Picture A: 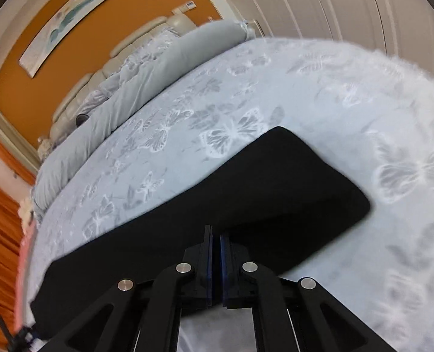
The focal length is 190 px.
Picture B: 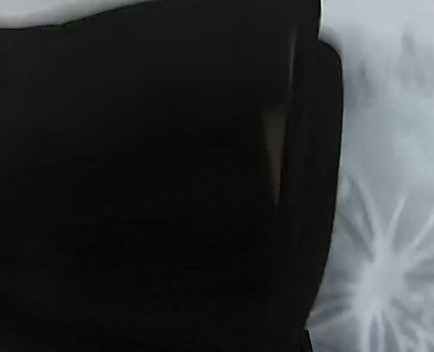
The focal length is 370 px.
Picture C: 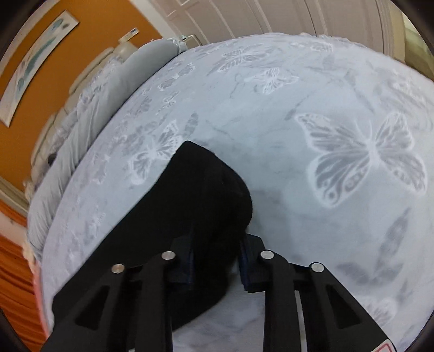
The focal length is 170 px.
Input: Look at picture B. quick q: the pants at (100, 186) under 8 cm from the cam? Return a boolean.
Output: False
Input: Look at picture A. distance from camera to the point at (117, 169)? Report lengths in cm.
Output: 45.0
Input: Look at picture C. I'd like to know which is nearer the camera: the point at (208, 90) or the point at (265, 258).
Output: point at (265, 258)
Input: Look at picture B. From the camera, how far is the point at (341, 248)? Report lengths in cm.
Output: 13.3
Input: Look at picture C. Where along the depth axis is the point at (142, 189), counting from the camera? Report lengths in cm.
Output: 20.4
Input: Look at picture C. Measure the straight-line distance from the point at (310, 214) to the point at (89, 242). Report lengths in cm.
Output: 34.0
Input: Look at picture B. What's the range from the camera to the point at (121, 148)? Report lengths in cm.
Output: 16.5
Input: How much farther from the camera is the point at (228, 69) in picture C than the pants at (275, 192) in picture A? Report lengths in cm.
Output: 8.4
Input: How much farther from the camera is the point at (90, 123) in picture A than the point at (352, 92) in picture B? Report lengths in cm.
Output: 59.9
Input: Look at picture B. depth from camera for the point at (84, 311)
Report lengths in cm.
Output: 13.0
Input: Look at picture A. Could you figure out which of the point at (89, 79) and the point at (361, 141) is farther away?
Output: point at (89, 79)
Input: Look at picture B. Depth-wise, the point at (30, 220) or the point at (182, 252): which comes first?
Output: point at (182, 252)
